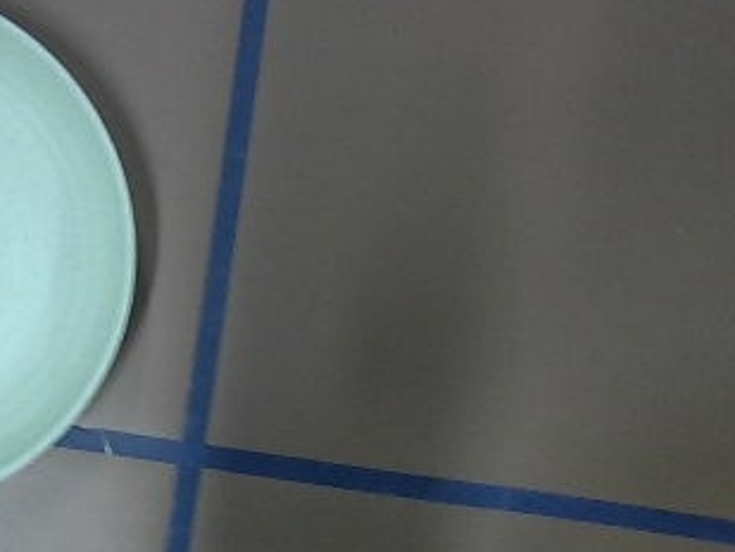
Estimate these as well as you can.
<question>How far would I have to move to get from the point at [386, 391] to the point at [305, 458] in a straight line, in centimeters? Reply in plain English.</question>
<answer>distance from the point at [386, 391] to the point at [305, 458] is roughly 4.3 centimeters</answer>
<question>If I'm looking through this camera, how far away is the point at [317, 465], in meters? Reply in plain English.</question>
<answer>The camera sees the point at [317, 465] at a depth of 0.449 meters.</answer>
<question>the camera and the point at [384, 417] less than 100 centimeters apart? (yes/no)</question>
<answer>Yes.</answer>
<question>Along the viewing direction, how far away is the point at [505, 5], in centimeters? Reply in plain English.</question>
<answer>The point at [505, 5] appears at a camera distance of 45.8 centimeters.</answer>
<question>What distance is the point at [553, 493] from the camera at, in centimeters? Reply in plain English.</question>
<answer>The point at [553, 493] has a depth from the camera of 46.4 centimeters.</answer>
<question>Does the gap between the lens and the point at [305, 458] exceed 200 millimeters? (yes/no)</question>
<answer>Yes.</answer>
